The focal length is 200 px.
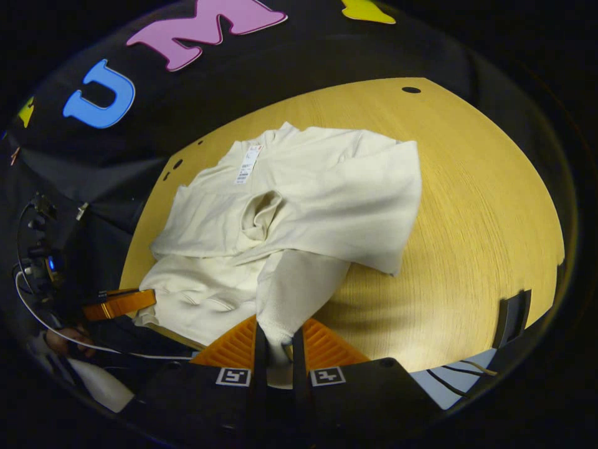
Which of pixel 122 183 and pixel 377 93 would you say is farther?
pixel 122 183

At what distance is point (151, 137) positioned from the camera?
530 millimetres

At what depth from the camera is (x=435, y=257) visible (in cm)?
19.5

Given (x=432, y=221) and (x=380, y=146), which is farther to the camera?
(x=380, y=146)

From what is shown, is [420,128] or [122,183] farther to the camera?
[122,183]

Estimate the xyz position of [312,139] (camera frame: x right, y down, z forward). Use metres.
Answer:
(0.031, -0.193, 0.368)

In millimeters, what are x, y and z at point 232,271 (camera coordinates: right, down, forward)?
(-98, 80, 279)

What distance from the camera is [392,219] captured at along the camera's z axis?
215 millimetres

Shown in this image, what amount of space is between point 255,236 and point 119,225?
968mm

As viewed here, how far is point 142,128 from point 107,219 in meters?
0.585

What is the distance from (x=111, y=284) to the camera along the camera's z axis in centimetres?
62.5

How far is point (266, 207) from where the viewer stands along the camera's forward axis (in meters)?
0.284

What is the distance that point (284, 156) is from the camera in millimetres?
381

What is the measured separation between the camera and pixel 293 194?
1.025 ft

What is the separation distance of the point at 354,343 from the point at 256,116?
2.279 feet

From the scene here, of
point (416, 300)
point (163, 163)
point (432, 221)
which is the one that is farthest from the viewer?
point (163, 163)

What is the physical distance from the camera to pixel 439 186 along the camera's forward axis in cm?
23.1

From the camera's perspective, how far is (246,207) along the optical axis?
10.54 inches

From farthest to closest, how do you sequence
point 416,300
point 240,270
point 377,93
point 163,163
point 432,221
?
1. point 163,163
2. point 377,93
3. point 240,270
4. point 432,221
5. point 416,300

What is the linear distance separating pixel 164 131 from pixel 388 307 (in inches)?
33.05

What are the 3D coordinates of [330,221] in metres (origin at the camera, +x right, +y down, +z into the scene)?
(0.039, -0.005, 0.242)

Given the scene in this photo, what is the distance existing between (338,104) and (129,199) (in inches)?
39.09

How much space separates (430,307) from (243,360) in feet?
0.658
